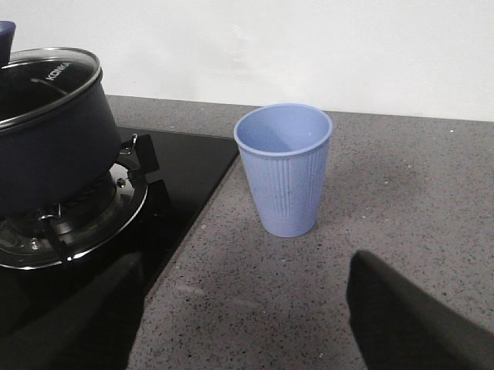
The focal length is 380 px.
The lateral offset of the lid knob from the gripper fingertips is 0.20 m left.
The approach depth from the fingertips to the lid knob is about 0.24 m.
